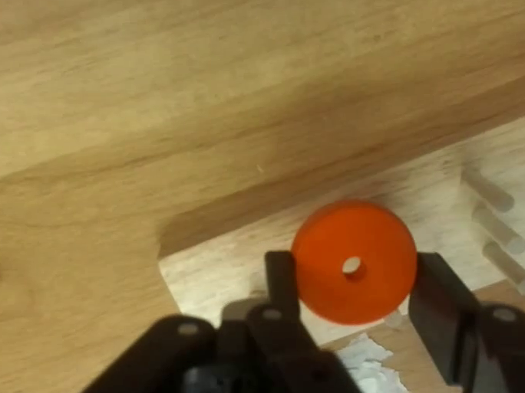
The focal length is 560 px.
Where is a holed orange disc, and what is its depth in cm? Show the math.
Location: (351, 243)
Edge pixels: (346, 200), (365, 322)
Apparent size = √((365 − 346)² + (322 − 200)²) = 123 px
Actual size ≈ 3.6 cm
Distance = focal length × actual size / apparent size = 560 × 3.6 / 123 = 16.4 cm
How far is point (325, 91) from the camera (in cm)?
18.4
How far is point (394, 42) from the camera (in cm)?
17.9
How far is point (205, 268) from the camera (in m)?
0.20
